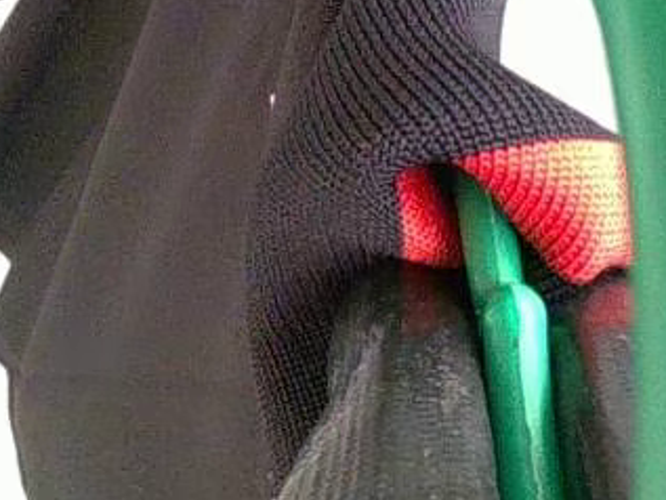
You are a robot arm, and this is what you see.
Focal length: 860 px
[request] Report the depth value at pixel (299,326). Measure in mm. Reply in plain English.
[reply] The photo places pixel (299,326) at a depth of 86mm.
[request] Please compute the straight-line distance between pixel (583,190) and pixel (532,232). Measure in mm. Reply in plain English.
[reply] Measured point to point, pixel (583,190) and pixel (532,232) are 6mm apart.
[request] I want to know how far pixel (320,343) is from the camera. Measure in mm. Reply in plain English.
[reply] From where the picture was taken, pixel (320,343) is about 85mm away.
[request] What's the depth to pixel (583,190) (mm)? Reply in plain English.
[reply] The camera is separated from pixel (583,190) by 68mm.
